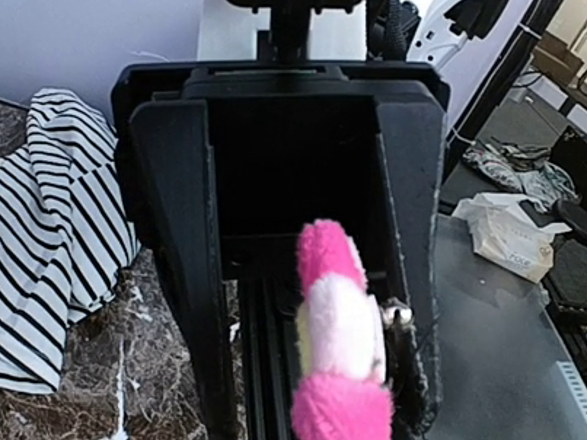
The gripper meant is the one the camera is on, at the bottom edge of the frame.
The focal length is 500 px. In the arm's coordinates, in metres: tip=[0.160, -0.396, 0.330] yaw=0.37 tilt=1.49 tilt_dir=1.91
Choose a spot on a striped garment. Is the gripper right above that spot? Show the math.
Striped garment: pixel (42, 242)
Going straight down, the gripper lands: below the picture
Error right in the picture: about -0.186 m
Error up in the picture: about 0.264 m
Picture right, in the arm's axes = (cos(yaw), sin(yaw)) = (cos(0.37), sin(0.37)) = (0.932, 0.362)
Picture up, in the arm's axes = (-sin(yaw), cos(yaw)) = (-0.362, 0.932)
Move = error right * picture right + error up * picture up = -0.186 * (0.932, 0.362) + 0.264 * (-0.362, 0.932) = (-0.269, 0.179) m
Goal = tip + move = (0.160, -0.396) + (-0.269, 0.179) = (-0.109, -0.217) m
Length of the move = sqrt((-0.269)^2 + 0.179^2) = 0.323 m
Lined up (within 0.02 m)? 0.323 >= 0.02, so no
